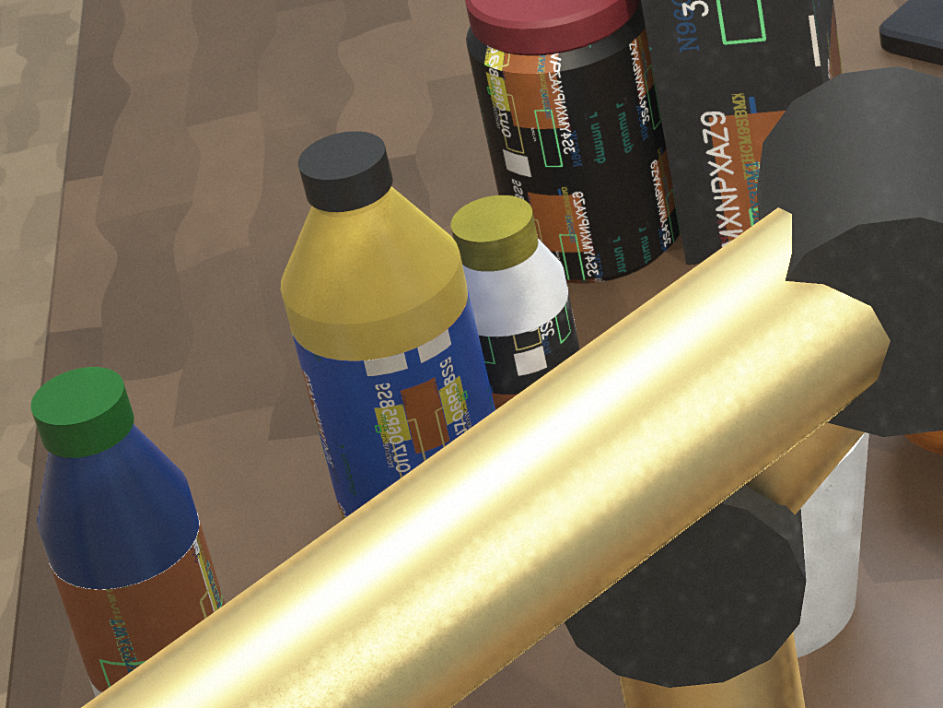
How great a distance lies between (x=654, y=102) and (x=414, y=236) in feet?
0.604

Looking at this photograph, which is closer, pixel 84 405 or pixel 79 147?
pixel 84 405

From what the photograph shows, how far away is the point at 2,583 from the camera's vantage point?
2138mm

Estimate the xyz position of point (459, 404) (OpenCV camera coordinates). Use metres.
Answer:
(-0.004, 0.017, 1.024)

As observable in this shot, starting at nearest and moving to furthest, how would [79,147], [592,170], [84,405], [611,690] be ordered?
[84,405] → [611,690] → [592,170] → [79,147]

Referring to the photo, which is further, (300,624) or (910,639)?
(910,639)

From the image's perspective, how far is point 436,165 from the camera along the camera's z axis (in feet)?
4.186

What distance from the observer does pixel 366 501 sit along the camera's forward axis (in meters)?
1.042

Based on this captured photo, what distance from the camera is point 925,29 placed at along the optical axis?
126.9cm

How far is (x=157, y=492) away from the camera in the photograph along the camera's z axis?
0.932 m

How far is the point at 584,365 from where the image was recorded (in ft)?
2.308

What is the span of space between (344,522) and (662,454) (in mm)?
76

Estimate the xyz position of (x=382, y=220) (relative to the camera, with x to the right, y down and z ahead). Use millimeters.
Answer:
(-30, -45, 992)

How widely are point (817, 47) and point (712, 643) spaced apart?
38.7 centimetres

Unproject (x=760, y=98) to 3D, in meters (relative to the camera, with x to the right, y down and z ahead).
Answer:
(0.110, -0.098, 1.127)

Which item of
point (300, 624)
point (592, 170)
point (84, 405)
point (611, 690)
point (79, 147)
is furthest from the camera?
point (79, 147)

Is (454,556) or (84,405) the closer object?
(454,556)

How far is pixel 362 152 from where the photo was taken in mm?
990

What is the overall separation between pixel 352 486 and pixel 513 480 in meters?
0.365

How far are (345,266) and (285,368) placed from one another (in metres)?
0.186

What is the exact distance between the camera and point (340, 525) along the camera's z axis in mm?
686

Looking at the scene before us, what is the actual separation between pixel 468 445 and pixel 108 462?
10.11 inches

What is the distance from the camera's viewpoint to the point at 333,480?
1054 millimetres
